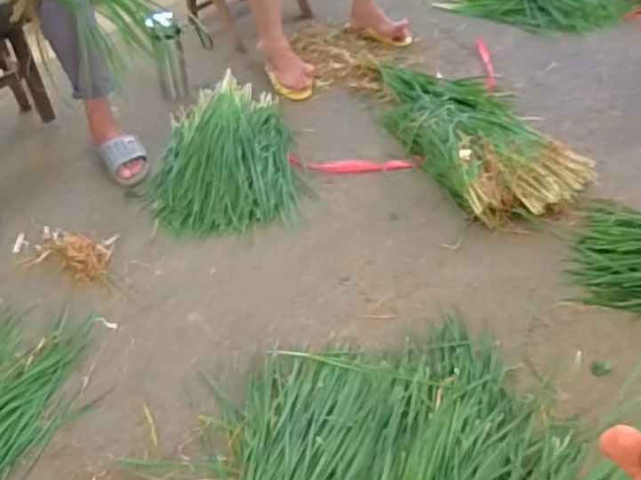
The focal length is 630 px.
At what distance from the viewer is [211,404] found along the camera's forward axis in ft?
3.392

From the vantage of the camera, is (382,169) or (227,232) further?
(382,169)

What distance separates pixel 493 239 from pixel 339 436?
0.542 m

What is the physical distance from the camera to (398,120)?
1.589 metres

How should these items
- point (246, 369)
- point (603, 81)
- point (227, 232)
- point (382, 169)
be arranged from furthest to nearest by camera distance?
point (603, 81)
point (382, 169)
point (227, 232)
point (246, 369)

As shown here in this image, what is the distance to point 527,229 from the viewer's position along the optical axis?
4.361 feet

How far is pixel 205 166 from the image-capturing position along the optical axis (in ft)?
4.543

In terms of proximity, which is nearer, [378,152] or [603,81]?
[378,152]

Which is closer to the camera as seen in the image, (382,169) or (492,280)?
(492,280)

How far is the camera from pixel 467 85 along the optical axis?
173.8cm

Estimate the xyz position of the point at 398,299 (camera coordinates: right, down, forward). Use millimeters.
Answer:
(140, 109, 1194)

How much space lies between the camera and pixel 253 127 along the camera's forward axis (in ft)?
4.900

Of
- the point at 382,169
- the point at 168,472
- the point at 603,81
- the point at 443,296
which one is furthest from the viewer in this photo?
the point at 603,81

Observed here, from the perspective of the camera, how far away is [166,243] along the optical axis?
130.1 centimetres

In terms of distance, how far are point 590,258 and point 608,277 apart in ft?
0.169

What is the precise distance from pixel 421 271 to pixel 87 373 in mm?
644

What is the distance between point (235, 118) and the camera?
1469 millimetres

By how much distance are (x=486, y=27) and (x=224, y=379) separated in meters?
1.410

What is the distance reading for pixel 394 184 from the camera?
1.440 m

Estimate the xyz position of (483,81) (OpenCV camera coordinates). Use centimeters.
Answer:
(43.3, -42.8, 175.0)

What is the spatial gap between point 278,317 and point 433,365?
28.3 centimetres

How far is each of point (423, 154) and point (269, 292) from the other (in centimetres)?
51.8

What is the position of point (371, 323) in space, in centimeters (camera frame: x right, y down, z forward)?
(8.8, 14.9, 115.5)
